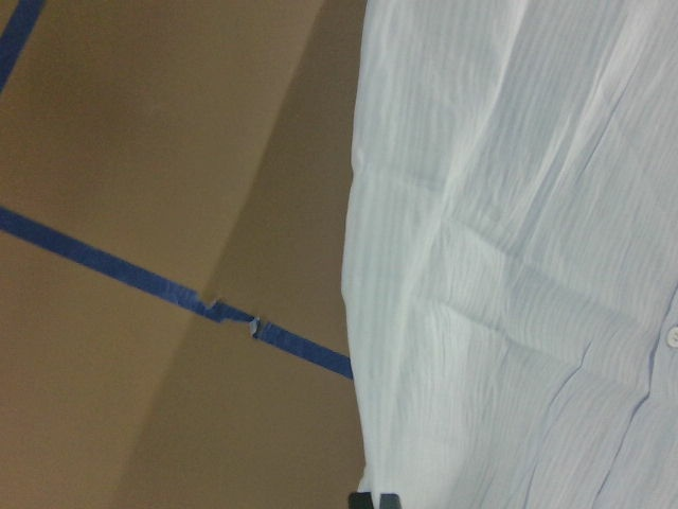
depth from camera for pixel 598,488
A: 11.7 inches
B: 23.5 inches
-> A
Estimate the real-world distance between pixel 598,488 and pixel 326,294.
A: 28.8 inches
B: 8.1 inches
C: 15.3 inches
-> B
How far off is pixel 673,72 from whoever took this picture?
A: 11.4 inches
B: 3.8 inches
C: 2.2 inches
D: 6.5 inches
-> A
What's the camera depth reading for pixel 138,95?
A: 4.4 inches
B: 18.9 inches
C: 9.1 inches
-> C
Check whether the distance from the camera to pixel 326,294 is below 6 inches.
A: No
B: Yes
-> A
What's the distance to pixel 340,329 from the camera position?
A: 10.3 inches
B: 5.4 inches
-> A
